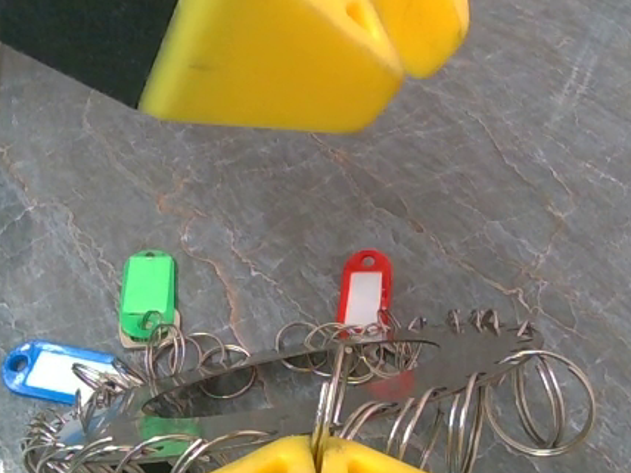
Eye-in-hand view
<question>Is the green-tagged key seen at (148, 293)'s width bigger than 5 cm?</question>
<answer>No.</answer>
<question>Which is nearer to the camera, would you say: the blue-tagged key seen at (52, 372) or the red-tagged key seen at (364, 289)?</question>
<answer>The blue-tagged key.</answer>
